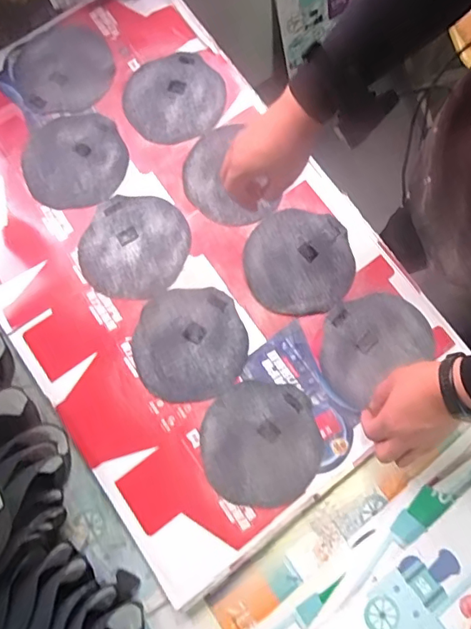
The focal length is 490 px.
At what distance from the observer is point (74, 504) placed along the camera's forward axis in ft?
2.21

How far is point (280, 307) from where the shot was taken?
2.169 feet

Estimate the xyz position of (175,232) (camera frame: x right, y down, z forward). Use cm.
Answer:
(-8.0, -11.6, 69.7)

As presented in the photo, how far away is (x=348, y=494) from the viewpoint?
62.9 centimetres

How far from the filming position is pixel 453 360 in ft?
1.66

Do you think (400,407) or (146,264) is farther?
(146,264)

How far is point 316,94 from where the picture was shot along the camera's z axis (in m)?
0.46

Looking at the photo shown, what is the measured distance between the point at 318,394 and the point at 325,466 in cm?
8.7

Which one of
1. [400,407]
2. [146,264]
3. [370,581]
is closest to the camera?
[400,407]

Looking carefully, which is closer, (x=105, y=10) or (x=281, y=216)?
(x=281, y=216)

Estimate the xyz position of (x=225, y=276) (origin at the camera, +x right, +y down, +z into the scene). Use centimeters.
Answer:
(-1.1, -5.5, 67.8)

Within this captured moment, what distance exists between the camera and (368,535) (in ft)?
2.02

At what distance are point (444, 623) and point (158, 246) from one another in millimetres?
581

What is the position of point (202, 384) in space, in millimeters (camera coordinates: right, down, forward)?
(-39, 86, 661)

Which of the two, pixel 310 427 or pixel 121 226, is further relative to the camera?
pixel 121 226

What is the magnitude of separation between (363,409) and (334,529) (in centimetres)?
14.9

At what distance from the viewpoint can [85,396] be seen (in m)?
0.68

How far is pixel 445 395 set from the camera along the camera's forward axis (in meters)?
0.50

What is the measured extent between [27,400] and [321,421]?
369mm

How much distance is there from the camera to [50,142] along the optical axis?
29.57 inches

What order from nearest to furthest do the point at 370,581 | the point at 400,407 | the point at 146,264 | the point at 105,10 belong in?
1. the point at 400,407
2. the point at 370,581
3. the point at 146,264
4. the point at 105,10

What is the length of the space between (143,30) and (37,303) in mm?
453

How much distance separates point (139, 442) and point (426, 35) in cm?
56.7
